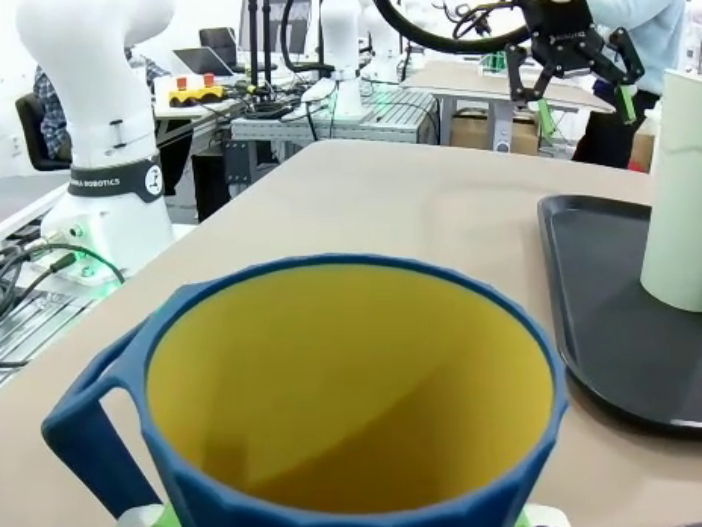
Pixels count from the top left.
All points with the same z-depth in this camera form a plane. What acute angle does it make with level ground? 65 deg
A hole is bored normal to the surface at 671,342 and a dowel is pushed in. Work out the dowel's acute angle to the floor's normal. 1 deg
